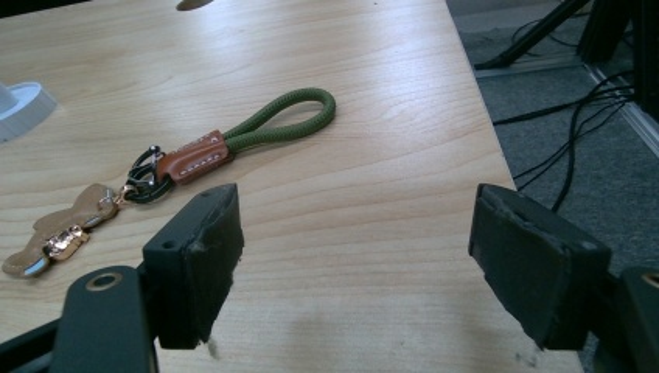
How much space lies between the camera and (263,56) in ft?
0.844

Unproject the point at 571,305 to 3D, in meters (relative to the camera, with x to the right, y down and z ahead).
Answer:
(0.047, 0.023, 0.065)

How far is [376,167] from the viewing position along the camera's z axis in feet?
0.529

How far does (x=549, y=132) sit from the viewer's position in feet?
3.315

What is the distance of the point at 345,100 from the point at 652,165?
1.064 meters

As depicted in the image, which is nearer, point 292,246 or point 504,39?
point 292,246

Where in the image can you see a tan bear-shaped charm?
[56,226]

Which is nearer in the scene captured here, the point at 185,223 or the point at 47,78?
the point at 185,223

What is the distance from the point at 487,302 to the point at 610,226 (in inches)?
36.07

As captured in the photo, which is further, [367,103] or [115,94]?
[115,94]

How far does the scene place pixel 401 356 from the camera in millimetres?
107

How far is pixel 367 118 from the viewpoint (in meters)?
0.185

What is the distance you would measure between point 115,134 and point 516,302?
24.8 cm

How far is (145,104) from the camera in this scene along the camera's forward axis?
9.66 inches

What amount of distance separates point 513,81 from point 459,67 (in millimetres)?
1188

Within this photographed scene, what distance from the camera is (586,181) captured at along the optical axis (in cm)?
88.0

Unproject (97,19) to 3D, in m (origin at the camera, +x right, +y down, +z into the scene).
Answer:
(-0.281, -0.203, 0.407)

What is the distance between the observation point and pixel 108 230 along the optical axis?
6.62 inches
